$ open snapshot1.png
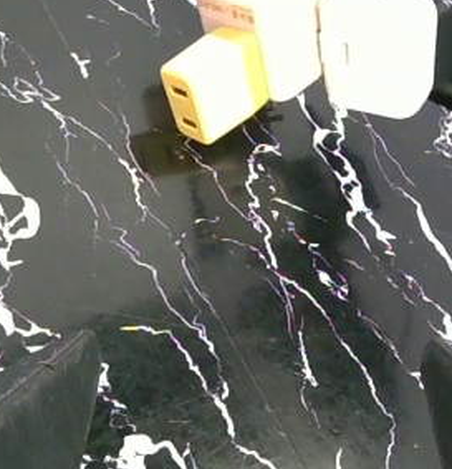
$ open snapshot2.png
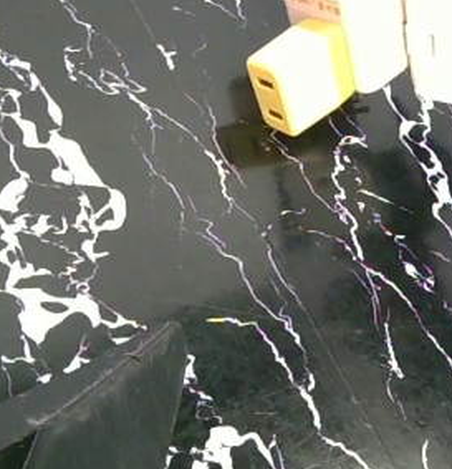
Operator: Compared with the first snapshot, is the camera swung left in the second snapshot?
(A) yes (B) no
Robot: (A)
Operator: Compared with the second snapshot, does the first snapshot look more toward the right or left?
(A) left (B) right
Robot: (B)
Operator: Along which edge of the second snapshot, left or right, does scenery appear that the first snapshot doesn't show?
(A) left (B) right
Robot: (A)
